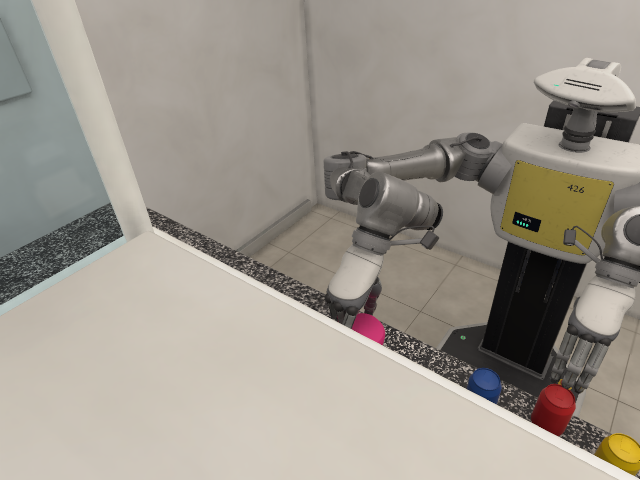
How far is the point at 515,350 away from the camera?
165.2 centimetres

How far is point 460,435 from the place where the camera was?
11.67 inches

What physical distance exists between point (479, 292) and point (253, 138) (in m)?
1.497

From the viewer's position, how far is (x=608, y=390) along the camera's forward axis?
1873mm

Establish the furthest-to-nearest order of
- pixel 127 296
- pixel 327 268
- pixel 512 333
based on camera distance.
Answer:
pixel 327 268 > pixel 512 333 > pixel 127 296

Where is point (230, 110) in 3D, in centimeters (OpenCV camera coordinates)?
(-45.7, -66.2, 225.3)

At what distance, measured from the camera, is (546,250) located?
1158 mm

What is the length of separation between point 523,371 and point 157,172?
1756 millimetres

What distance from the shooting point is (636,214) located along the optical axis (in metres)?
0.675

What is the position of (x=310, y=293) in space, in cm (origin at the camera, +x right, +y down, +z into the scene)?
(-2.6, 14.5, 119.1)

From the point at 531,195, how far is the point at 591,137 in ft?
0.593

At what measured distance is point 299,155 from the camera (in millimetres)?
2838

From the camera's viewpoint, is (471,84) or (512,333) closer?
(512,333)

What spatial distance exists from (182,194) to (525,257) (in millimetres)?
1571

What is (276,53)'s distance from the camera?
237.9 centimetres

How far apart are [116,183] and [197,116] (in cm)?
171.7

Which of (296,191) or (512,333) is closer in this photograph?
(512,333)

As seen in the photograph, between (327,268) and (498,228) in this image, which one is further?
(327,268)

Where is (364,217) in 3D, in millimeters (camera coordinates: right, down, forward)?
(70, -36, 695)

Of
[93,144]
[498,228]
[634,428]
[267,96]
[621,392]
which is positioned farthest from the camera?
[267,96]

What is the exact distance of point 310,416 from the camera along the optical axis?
1.028 ft

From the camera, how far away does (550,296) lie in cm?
144.1

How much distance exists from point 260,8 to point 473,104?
1151mm
